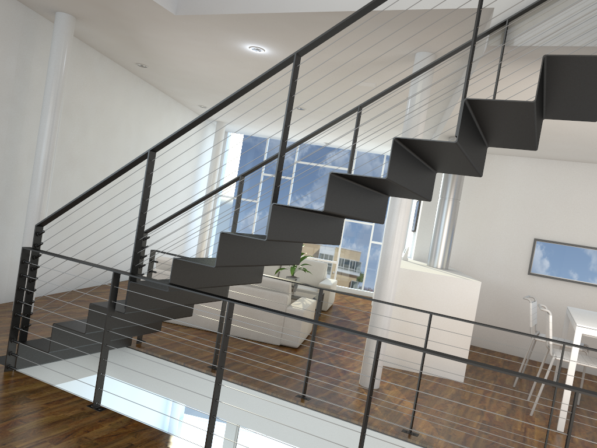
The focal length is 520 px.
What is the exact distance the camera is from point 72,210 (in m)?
5.09

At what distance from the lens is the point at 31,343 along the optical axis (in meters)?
2.93

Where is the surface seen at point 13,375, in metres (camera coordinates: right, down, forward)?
(-1.58, 0.76, 2.86)

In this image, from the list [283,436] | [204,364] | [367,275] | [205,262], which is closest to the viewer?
[205,262]

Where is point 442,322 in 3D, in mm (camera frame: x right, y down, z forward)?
(1199, 709, 4296)

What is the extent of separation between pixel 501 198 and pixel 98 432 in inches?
194

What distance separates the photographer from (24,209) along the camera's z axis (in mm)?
4424

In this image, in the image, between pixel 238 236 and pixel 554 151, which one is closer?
pixel 238 236

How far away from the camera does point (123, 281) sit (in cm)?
633

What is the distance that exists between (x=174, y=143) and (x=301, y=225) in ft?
16.6

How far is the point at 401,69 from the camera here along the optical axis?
408cm

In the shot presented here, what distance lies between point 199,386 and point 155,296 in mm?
997

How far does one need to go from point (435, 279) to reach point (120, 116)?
378 cm

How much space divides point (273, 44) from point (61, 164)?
2.33m

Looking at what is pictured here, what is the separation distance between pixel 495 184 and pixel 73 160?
4.51m

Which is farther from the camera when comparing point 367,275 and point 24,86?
point 367,275

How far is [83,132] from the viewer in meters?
5.06

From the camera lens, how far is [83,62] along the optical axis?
487 centimetres

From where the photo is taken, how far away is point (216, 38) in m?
4.06

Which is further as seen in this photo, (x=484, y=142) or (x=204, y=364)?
(x=204, y=364)

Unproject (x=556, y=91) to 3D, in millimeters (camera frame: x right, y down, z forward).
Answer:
(1095, -620, 2194)

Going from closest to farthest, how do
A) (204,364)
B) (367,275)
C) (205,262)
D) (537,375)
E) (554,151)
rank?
(205,262)
(204,364)
(537,375)
(554,151)
(367,275)

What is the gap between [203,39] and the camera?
13.7 feet
